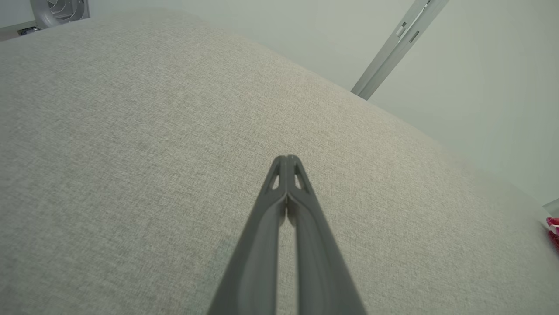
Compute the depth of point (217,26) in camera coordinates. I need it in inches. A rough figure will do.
16
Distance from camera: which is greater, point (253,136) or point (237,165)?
point (253,136)
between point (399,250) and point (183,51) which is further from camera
point (183,51)
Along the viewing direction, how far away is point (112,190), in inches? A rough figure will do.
6
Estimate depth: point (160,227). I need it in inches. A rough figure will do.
5
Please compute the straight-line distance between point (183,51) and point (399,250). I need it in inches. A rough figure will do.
13
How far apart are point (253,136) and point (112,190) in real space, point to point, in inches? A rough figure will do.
5
